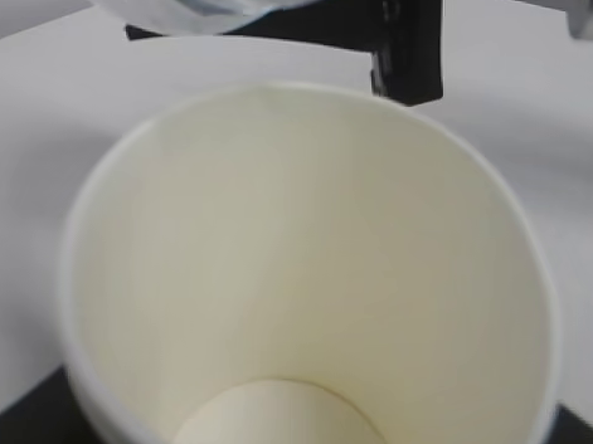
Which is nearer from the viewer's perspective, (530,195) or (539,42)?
(530,195)

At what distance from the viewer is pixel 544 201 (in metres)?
0.31

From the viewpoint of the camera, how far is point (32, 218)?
0.27 m

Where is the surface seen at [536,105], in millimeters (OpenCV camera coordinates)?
(156, -76, 404)

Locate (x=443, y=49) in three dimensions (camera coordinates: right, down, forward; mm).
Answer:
(114, -133, 474)

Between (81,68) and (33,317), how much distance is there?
21.9 centimetres

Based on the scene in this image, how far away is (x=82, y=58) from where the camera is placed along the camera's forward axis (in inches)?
16.01

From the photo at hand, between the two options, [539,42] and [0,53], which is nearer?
[0,53]

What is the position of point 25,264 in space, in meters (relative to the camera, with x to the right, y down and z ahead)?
(-0.108, 0.017, 0.247)

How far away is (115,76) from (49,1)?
0.410 feet

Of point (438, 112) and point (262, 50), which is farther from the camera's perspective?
point (262, 50)

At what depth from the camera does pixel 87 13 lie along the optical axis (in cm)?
47.4

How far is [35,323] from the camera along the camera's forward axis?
0.22 meters

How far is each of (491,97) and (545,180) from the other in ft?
0.32

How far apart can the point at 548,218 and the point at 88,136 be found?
0.780 feet

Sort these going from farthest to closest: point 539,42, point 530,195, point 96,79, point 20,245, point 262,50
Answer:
point 539,42 > point 262,50 > point 96,79 > point 530,195 > point 20,245

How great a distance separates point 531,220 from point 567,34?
29.4cm

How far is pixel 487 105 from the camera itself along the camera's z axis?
15.69 inches

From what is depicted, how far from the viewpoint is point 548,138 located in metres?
0.37

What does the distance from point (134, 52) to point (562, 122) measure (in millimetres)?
285

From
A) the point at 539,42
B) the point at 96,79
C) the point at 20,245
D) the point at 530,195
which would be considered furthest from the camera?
the point at 539,42

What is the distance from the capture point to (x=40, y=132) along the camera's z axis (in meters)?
0.33

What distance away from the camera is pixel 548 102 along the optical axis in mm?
409
